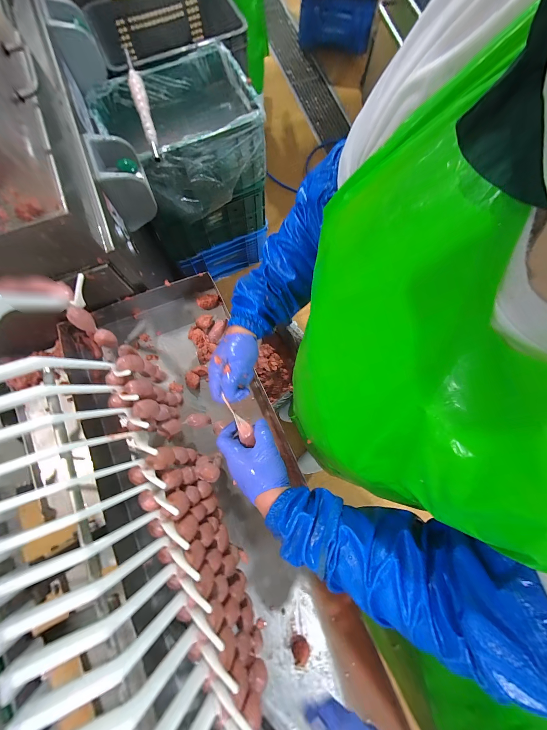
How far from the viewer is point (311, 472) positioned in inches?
48.30

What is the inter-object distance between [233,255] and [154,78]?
2.124 feet

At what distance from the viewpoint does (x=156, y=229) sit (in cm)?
99.9

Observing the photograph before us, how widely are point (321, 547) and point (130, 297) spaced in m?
0.671

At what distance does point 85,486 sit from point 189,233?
3.193ft

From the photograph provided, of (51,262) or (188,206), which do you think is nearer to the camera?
(51,262)

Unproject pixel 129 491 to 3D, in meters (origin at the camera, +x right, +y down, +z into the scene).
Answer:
(-0.193, 0.170, 0.348)

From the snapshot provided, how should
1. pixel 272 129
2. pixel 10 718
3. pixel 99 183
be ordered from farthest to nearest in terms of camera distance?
1. pixel 272 129
2. pixel 99 183
3. pixel 10 718

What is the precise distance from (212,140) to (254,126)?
14.3cm

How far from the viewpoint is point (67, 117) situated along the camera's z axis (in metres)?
0.586

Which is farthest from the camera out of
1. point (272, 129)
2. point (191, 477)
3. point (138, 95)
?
point (272, 129)

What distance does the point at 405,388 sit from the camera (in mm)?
199

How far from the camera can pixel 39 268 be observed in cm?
50.5

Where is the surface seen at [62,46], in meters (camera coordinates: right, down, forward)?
(-0.601, -0.909, 0.742)

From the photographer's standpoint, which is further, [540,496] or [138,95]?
[138,95]

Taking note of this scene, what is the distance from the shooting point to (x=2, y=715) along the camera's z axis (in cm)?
23.7

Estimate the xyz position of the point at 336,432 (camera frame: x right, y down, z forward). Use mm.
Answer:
(78, 84, 320)

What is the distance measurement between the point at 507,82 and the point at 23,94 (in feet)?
2.178

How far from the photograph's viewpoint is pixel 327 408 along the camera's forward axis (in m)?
0.321

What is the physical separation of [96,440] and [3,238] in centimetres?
38.9

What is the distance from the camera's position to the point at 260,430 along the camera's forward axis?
0.390 m

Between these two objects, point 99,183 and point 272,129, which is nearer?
point 99,183

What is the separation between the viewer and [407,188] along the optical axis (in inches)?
6.70
